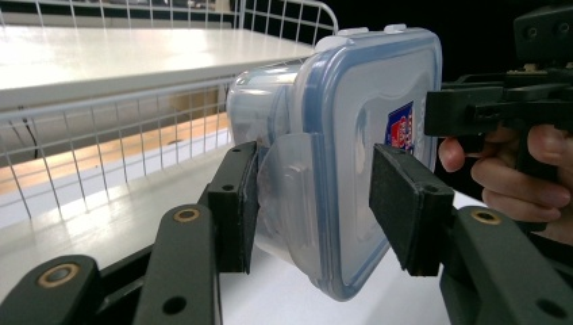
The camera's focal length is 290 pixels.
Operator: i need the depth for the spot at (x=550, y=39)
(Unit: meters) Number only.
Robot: 0.184
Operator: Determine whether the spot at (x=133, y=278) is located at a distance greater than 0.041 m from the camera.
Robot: yes
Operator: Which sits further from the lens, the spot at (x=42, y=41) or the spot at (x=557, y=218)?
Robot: spot at (x=42, y=41)
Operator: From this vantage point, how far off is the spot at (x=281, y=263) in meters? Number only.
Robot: 0.322
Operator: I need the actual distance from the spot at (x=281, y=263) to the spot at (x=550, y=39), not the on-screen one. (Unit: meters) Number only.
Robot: 0.289
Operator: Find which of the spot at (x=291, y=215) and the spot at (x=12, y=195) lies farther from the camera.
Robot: spot at (x=12, y=195)
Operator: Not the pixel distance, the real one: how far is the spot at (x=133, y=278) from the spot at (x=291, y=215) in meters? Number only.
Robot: 0.052
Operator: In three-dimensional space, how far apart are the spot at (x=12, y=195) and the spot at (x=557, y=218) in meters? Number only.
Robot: 0.511
